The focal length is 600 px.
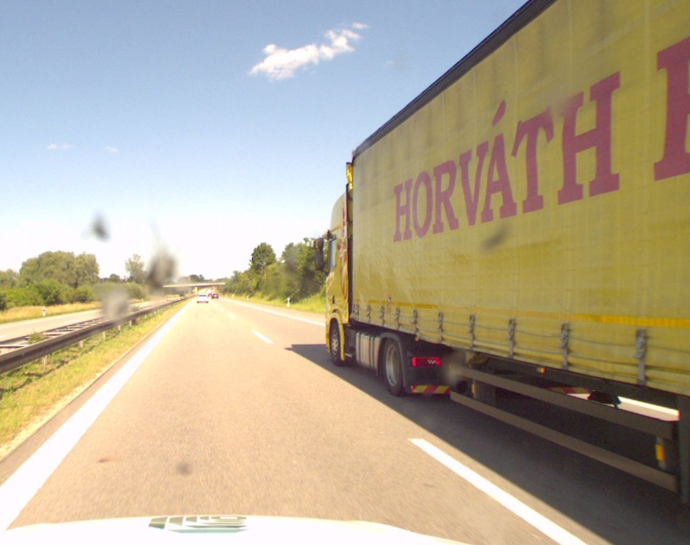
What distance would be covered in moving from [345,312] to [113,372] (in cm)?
475

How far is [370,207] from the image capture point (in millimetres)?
10114

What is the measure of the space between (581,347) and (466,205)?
2.35 metres

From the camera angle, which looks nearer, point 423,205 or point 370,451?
point 370,451

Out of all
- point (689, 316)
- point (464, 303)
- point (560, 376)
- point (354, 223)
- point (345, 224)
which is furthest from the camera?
point (345, 224)

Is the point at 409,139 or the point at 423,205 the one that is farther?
the point at 409,139

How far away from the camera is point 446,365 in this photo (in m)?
7.30

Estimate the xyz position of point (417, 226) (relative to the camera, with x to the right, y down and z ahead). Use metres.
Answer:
(0.84, -0.56, 8.18)

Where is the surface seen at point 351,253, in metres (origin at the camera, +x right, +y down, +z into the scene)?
(0.03, -0.33, 11.58)

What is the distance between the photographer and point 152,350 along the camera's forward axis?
1518 cm

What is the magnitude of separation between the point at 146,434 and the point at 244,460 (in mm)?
1356

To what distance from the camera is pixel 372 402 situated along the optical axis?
838 cm

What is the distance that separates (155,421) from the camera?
6.64 m

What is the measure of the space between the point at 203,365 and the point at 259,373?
72.8 inches

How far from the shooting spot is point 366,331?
1100 cm

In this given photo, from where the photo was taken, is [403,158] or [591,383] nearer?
[591,383]

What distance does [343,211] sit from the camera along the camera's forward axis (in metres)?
12.4

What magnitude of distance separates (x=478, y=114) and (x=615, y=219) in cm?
242

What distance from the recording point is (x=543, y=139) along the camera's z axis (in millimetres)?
5528

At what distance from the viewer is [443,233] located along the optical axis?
7422mm

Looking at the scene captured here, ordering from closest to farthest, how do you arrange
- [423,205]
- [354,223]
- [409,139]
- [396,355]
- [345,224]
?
[423,205] < [409,139] < [396,355] < [354,223] < [345,224]

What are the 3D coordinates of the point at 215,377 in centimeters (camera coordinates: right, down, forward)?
(-231, 186, 1047)

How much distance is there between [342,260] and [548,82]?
7418mm
